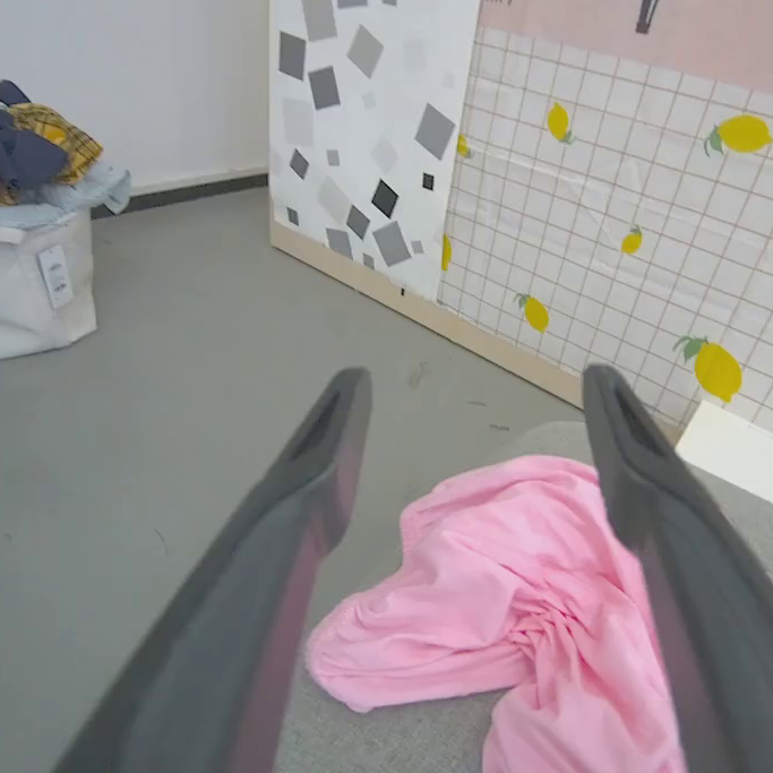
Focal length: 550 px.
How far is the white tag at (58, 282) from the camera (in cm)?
99.6
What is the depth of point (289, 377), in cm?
107.8
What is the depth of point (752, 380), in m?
0.883
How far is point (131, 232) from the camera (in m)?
1.531
